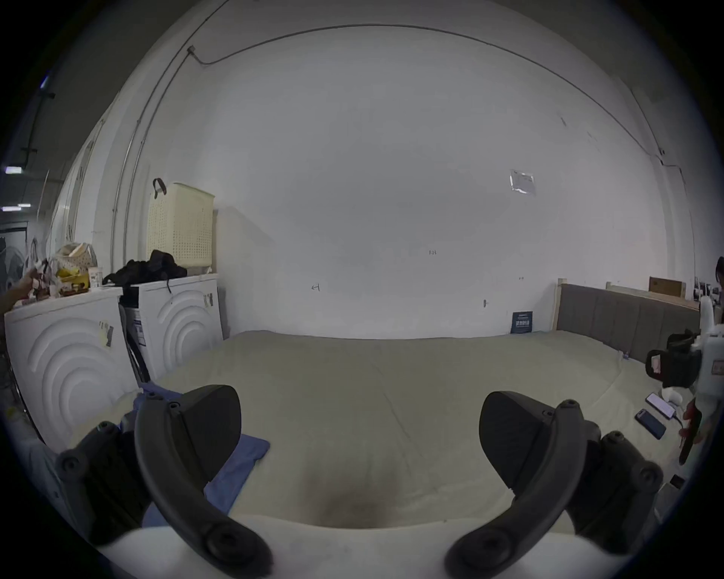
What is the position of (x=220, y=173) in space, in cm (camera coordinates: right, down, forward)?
(-100.8, -82.5, 115.2)

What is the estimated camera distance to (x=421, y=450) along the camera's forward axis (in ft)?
1.19

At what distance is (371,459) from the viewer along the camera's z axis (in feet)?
1.14

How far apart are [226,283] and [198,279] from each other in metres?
0.32

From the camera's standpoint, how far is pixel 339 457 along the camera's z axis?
35.1 centimetres

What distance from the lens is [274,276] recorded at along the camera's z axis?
1.20m

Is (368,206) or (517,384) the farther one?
(368,206)

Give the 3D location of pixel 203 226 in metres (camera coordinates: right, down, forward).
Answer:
(-0.947, -0.381, 1.017)

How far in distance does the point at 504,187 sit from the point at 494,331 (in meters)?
0.91

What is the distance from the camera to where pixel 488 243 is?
3.600 feet

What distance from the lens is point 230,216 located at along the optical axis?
1182 millimetres

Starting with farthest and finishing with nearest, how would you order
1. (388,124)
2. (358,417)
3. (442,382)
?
(388,124) > (442,382) > (358,417)

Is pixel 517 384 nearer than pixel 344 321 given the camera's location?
Yes

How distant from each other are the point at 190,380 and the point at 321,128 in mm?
1482

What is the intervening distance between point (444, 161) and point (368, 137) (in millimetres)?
469

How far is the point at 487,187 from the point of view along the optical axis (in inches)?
41.59

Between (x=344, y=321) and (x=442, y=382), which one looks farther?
(x=344, y=321)

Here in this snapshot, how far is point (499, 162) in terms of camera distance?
40.29 inches

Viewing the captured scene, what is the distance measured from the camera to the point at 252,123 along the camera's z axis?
1.10 metres

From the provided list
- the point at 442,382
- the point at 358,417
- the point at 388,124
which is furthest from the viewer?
the point at 388,124

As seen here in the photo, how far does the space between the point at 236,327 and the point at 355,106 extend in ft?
5.41

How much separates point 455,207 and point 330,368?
1057 millimetres

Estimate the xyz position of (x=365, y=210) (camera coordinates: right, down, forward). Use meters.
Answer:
(0.019, -0.438, 1.127)
